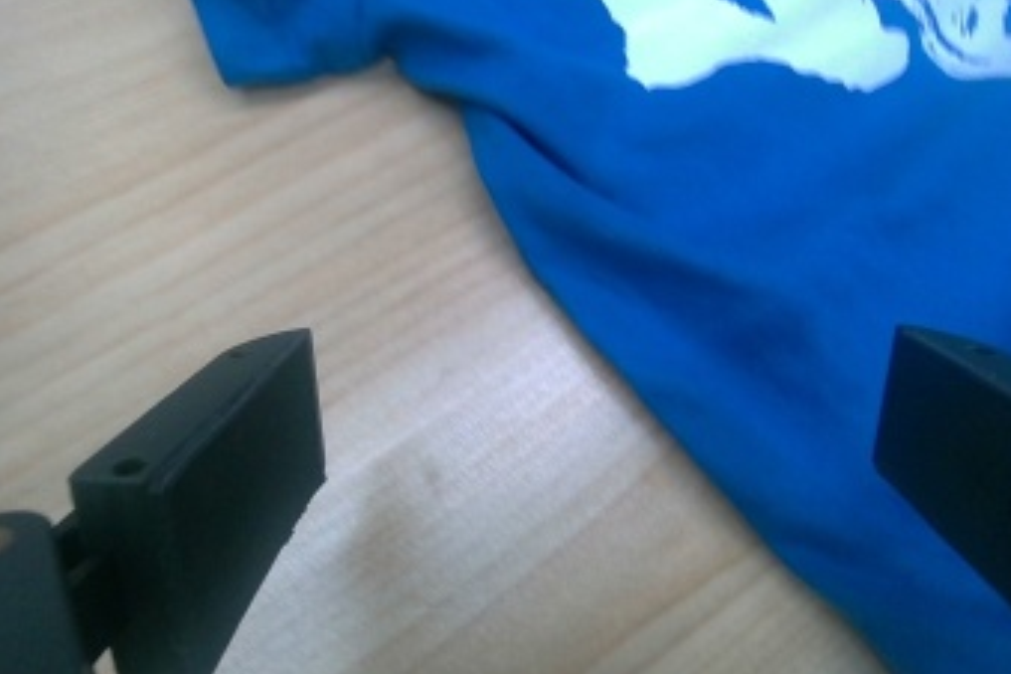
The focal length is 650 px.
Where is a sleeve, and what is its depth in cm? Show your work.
Pixel: (278, 7)
Opposite edges: (201, 23), (359, 23)
Span in pixels = 359 − 201 = 158 px
Real span ≈ 4.1 cm
Depth = focal length × real span / span in pixels = 650 × 4.1 / 158 = 16.9 cm
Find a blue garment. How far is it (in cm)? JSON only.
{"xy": [806, 162], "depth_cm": 15.5}
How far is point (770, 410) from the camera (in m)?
0.119
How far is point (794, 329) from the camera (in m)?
0.121
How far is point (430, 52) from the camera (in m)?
0.161
